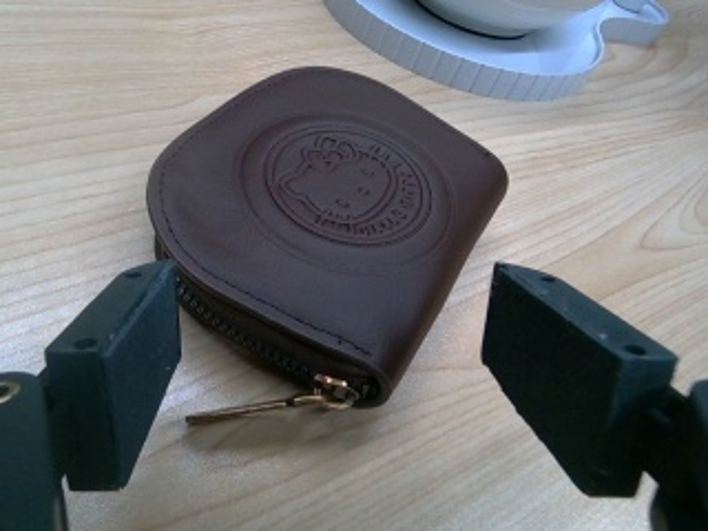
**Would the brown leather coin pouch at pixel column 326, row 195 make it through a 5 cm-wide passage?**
No.

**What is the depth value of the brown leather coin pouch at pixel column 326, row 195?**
About 13 cm from the camera.

